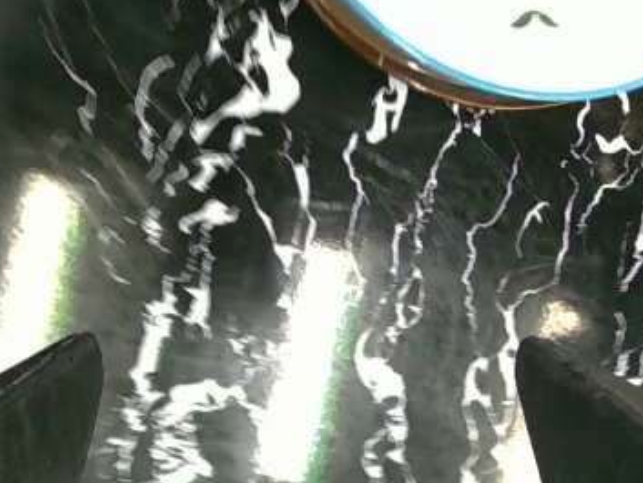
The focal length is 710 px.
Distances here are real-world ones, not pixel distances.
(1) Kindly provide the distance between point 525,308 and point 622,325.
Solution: 51mm
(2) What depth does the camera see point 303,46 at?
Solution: 298mm
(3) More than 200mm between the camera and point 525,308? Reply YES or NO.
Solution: YES
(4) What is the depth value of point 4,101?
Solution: 278mm
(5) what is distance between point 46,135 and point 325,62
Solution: 117mm
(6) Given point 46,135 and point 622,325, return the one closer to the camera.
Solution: point 46,135
